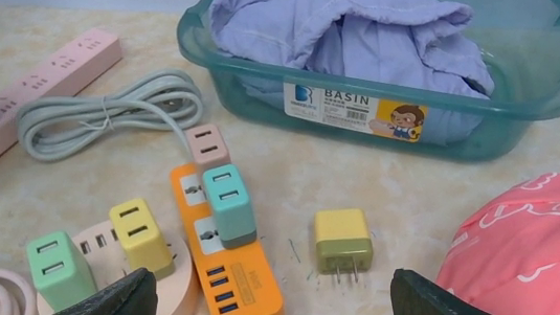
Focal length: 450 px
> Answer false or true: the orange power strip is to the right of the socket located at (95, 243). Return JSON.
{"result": "true"}
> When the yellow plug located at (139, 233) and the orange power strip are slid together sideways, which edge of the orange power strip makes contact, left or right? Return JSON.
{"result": "left"}
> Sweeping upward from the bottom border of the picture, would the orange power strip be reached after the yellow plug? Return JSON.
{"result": "no"}
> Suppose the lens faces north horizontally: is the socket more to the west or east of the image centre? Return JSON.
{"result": "west"}
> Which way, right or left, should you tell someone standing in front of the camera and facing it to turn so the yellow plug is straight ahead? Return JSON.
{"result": "right"}
